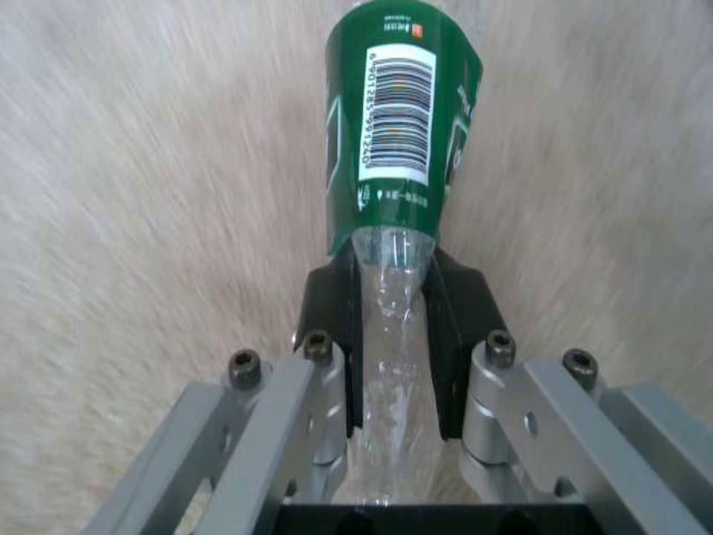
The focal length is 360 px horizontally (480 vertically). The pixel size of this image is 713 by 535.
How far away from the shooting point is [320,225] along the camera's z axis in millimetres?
209

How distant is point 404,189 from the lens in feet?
0.394

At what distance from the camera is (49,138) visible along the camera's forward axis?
0.202m

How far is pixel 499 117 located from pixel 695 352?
154 mm

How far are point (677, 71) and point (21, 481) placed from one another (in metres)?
0.428

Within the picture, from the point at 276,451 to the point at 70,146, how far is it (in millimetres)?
216

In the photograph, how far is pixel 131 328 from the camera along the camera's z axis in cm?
18.5

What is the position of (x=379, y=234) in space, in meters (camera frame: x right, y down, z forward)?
(0.008, -0.008, 0.120)

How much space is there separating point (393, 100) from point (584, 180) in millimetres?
165

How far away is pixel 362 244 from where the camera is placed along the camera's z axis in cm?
12.2

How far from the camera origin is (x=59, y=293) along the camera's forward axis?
0.608ft

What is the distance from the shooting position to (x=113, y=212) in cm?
19.7

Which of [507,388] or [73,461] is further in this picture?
[73,461]

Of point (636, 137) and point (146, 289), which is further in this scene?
point (636, 137)

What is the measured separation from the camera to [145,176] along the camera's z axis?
204 millimetres

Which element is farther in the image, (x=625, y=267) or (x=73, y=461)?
(x=625, y=267)

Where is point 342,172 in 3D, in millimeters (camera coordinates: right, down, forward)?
(-5, -25, 128)
